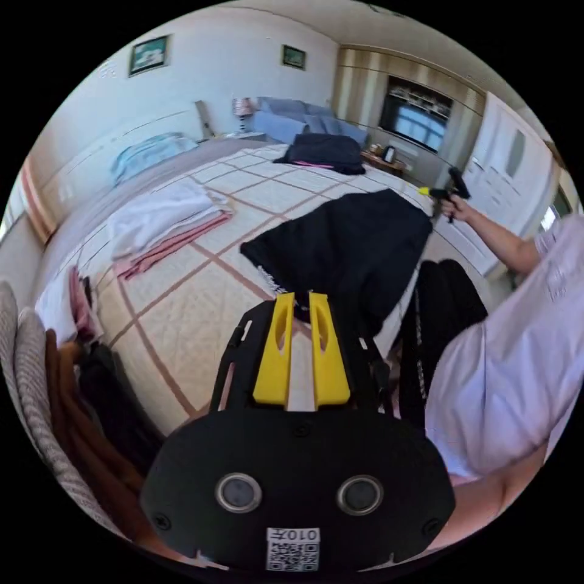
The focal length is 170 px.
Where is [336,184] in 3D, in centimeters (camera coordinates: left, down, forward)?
(-14.6, -39.6, 50.3)

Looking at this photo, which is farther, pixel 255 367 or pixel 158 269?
pixel 158 269

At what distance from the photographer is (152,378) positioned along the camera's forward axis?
0.536ft

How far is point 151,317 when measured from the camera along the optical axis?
20.7 cm

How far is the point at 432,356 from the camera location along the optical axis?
280mm

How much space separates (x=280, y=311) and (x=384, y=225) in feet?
1.27

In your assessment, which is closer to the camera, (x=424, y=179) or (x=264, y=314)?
(x=264, y=314)

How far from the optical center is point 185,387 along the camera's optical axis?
167 mm

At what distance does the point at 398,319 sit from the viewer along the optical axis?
0.859 ft

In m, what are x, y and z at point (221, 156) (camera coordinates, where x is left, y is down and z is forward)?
(0.393, -0.761, 0.675)

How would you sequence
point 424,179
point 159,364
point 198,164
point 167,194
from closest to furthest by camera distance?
1. point 159,364
2. point 167,194
3. point 198,164
4. point 424,179

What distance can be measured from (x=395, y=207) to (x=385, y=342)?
0.43m

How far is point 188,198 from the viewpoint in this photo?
30.4 centimetres

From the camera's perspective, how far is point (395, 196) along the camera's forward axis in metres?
0.47

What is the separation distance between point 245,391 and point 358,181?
0.74 metres

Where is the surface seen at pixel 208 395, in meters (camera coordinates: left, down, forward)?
(0.100, 0.113, 0.166)

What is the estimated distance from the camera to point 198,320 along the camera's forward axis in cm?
21.3

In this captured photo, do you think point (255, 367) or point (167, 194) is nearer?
point (255, 367)

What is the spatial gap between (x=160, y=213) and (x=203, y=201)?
98 millimetres

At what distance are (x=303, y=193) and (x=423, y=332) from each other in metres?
0.48

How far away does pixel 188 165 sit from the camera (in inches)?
24.58

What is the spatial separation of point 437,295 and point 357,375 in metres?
0.46

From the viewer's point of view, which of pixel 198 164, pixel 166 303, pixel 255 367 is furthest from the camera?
pixel 198 164
